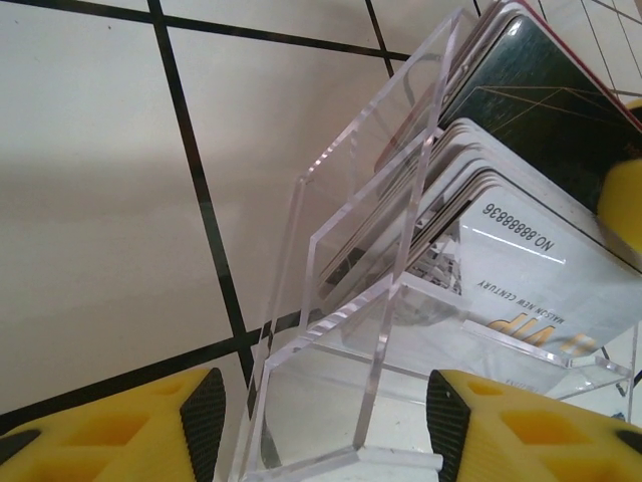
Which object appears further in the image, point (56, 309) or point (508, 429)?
point (56, 309)

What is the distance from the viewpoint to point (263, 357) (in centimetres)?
11.3

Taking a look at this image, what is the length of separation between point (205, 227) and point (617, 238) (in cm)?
11.3

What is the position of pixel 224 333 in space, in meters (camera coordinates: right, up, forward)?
(-0.026, -0.025, 0.109)

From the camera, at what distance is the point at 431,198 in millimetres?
90

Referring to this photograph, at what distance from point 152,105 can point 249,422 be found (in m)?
0.09

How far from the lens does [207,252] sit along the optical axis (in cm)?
11.1

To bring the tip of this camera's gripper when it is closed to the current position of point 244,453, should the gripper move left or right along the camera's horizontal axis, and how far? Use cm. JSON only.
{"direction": "left", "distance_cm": 2.1}

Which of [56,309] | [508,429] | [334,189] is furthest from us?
[334,189]

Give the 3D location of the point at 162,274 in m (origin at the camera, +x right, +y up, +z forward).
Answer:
(-0.041, -0.008, 0.103)

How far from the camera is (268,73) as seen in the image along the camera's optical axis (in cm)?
13.9

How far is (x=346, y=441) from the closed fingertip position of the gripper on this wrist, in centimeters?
3.8

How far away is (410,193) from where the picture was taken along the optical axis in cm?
8.8

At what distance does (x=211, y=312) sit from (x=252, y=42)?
0.310 ft

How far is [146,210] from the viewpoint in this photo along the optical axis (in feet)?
0.34

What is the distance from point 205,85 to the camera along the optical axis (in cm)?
12.4

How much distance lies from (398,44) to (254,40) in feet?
0.26

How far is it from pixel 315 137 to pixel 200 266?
0.07 meters

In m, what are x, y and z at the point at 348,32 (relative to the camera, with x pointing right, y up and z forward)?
(0.013, 0.090, 0.168)

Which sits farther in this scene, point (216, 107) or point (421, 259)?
point (216, 107)

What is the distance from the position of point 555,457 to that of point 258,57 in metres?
0.14

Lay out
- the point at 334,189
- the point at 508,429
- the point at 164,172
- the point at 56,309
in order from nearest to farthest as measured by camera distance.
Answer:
the point at 508,429, the point at 56,309, the point at 164,172, the point at 334,189

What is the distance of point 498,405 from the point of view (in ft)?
0.23

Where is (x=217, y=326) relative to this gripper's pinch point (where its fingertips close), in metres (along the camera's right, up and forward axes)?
(-0.029, 0.011, 0.014)

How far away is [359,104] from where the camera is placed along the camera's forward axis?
0.529ft

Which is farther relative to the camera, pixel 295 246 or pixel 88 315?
pixel 295 246

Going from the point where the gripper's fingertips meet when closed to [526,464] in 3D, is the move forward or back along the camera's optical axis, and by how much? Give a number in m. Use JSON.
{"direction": "back", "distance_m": 0.039}
